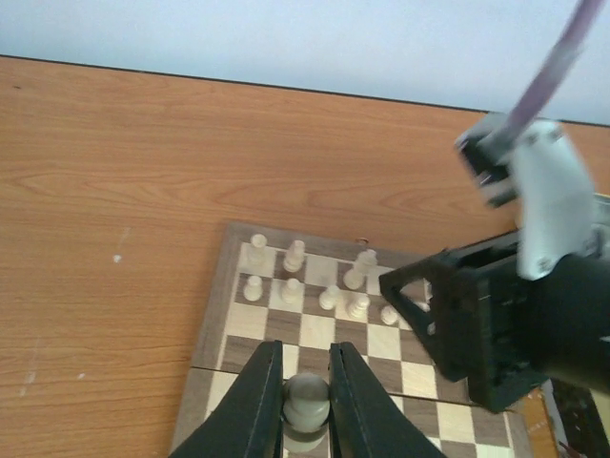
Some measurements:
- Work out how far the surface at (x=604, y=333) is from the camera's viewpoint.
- Its depth is about 13.3 cm.
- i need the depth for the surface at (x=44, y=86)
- The camera is 46.1 cm from the surface at (x=44, y=86).
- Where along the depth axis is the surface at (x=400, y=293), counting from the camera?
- Somewhere near 24.2 cm.
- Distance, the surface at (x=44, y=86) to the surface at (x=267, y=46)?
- My estimate is 29.0 cm.
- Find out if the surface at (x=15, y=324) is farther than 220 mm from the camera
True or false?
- true
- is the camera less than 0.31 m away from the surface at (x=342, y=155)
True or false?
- false
